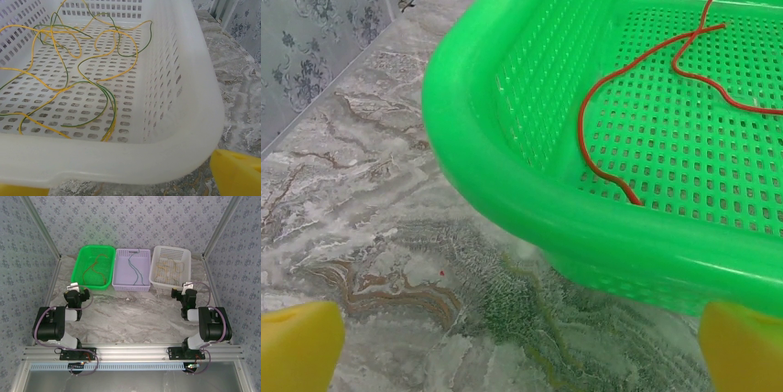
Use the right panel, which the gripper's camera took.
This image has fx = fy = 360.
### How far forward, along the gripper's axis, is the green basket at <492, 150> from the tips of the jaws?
approx. 0.022 m

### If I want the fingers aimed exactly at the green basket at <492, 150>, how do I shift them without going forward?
0.007 m to the left, 0.039 m up

